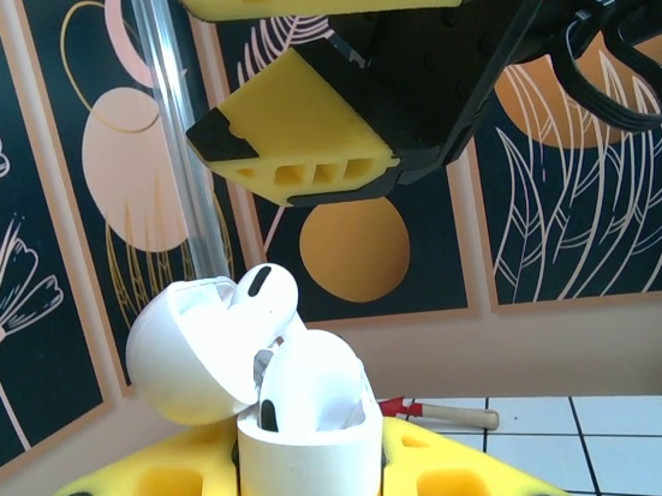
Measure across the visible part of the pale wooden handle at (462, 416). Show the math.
Physical size ≈ 8.8 cm
Opposite edges: (423, 413), (499, 420)
Apparent size = √((499 - 423)² + (420 - 413)²) = 76 px
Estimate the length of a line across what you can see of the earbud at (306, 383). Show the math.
Physical size ≈ 1.7 cm
Opposite edges: (262, 383), (363, 383)
Apparent size = 363 - 262 = 101 px
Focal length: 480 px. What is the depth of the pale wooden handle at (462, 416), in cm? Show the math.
Depth = focal length · physical size / apparent size = 480 · 8.8 / 76 = 55.6 cm
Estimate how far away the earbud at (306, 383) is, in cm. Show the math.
Depth = focal length · physical size / apparent size = 480 · 1.7 / 101 = 8.1 cm
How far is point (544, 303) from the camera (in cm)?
65.4
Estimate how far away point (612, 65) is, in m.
0.571
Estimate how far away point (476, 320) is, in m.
0.693
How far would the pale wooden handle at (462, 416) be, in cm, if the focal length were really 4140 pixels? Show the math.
Depth = focal length · physical size / apparent size = 4140 · 8.8 / 76 = 479.4 cm
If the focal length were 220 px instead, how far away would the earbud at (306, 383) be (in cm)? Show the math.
Depth = focal length · physical size / apparent size = 220 · 1.7 / 101 = 3.7 cm
